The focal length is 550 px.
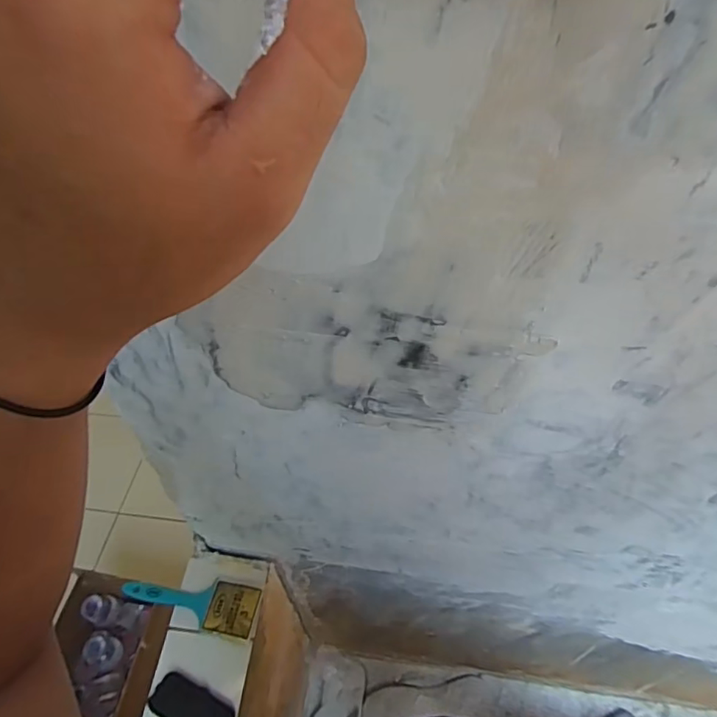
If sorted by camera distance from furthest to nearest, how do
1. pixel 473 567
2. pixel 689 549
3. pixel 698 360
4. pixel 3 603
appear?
pixel 473 567 → pixel 689 549 → pixel 698 360 → pixel 3 603

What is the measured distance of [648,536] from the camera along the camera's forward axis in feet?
2.03

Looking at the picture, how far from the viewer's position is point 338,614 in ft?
3.29

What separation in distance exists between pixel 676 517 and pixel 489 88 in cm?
50.8

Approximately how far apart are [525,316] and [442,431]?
16.2 centimetres

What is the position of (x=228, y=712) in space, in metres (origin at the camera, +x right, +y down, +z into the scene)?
(-0.167, 0.455, 0.702)

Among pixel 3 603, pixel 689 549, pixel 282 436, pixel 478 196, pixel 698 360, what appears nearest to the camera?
pixel 3 603

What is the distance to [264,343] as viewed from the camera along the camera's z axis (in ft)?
1.44

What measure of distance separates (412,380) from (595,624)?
67.8 cm

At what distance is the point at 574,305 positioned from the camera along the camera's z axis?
364 millimetres

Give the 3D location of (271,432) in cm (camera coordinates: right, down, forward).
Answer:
(-8.7, 7.4, 54.5)

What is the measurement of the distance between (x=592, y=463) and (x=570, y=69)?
1.195 feet

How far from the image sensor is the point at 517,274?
351 millimetres

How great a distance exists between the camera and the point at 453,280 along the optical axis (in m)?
0.36

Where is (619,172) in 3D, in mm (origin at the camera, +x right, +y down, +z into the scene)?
(138, -99, 290)

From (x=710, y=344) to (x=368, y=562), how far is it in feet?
1.87

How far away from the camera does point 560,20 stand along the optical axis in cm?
24.0

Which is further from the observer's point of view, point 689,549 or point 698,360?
point 689,549

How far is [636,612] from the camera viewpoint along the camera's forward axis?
818mm

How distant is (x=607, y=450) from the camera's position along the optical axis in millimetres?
494

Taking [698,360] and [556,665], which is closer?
[698,360]

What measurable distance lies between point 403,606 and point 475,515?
40.5 centimetres

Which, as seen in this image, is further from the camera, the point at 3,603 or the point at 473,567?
the point at 473,567
